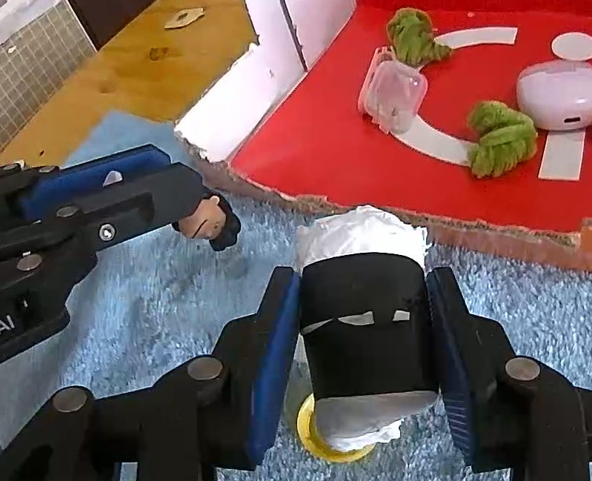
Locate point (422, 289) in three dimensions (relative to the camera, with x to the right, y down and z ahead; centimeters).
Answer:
(3.1, 1.3, 10.9)

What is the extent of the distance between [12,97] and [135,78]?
0.783 meters

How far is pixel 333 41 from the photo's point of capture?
323mm

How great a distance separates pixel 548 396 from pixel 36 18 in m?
1.235

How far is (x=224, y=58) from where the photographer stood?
38.0 cm

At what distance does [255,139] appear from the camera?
280 millimetres

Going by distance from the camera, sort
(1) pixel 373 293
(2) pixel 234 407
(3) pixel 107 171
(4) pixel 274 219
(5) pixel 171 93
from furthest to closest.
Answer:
(5) pixel 171 93 → (4) pixel 274 219 → (3) pixel 107 171 → (1) pixel 373 293 → (2) pixel 234 407

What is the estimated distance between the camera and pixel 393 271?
110 millimetres

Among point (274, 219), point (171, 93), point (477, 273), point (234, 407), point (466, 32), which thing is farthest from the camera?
point (171, 93)

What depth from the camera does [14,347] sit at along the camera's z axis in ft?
0.311

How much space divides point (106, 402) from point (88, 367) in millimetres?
172

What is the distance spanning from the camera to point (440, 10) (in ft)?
0.982

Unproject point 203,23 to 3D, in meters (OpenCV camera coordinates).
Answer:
(-0.106, -0.229, 0.447)

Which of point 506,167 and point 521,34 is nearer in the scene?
point 506,167

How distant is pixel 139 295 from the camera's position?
24.4 cm

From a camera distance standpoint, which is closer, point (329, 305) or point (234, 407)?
point (234, 407)

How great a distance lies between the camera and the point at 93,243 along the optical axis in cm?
12.6

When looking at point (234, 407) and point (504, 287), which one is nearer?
point (234, 407)

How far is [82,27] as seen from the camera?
105.9 cm

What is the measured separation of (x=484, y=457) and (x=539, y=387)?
1.6 centimetres

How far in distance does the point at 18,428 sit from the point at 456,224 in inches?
10.23

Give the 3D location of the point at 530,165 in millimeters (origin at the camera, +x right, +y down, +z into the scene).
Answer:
(113, -34, 199)

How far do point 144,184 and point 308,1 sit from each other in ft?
0.734
